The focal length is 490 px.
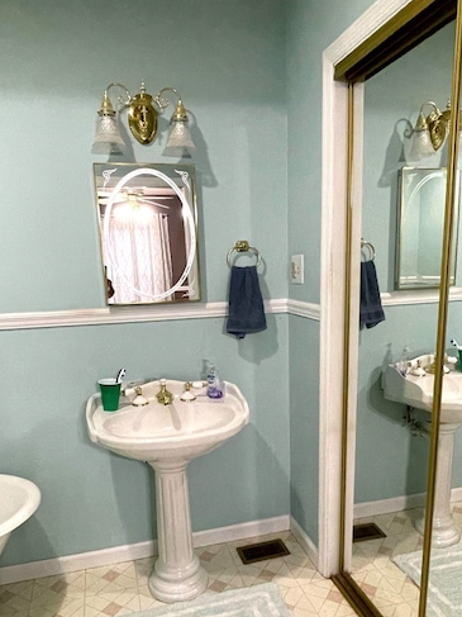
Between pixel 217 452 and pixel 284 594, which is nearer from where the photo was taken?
pixel 284 594

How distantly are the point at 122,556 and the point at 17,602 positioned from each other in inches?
18.9

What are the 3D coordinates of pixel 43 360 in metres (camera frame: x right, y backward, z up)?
(-0.79, -2.05, -0.23)

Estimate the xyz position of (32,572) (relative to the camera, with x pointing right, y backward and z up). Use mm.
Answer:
(-915, -2094, -1213)

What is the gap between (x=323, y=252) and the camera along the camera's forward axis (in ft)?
6.24

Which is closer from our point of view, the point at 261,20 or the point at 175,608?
the point at 175,608

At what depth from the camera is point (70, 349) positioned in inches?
81.7

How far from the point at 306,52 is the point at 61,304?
1.38m

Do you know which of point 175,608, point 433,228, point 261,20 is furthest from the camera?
point 261,20

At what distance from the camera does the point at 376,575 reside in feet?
6.19

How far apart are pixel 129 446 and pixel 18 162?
3.86ft

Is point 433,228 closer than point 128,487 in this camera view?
Yes

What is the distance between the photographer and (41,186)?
2017mm

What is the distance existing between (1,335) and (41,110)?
2.89 ft

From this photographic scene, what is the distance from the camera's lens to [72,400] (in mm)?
2089

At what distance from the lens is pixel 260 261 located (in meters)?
2.26

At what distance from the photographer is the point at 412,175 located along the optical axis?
157cm

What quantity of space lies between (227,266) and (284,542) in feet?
4.56

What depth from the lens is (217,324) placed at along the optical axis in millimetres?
2226

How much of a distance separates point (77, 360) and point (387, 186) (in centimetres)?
139

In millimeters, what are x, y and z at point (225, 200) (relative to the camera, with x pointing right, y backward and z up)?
(-22, -2212, 447)

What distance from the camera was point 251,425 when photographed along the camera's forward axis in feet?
7.61

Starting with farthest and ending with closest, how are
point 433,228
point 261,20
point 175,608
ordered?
point 261,20, point 175,608, point 433,228
